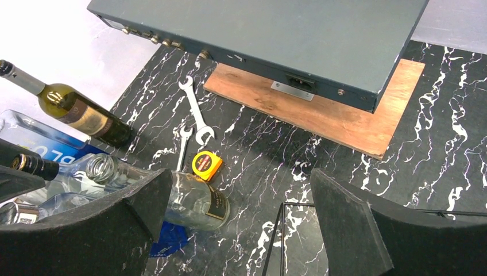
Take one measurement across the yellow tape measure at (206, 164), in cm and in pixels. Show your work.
Real span ≈ 6.0 cm
Edges: (194, 156), (216, 171)
Apparent span = √((216 − 194)² + (171 − 156)²) = 27 px
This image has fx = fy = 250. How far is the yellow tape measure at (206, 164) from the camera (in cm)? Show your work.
Depth = focal length × real span ÷ apparent span = 250 × 6.0 ÷ 27 = 55.6 cm
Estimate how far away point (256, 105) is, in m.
0.57
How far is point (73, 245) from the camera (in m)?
0.06
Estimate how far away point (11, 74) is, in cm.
43.1
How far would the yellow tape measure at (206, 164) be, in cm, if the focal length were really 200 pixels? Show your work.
Depth = focal length × real span ÷ apparent span = 200 × 6.0 ÷ 27 = 44.4 cm
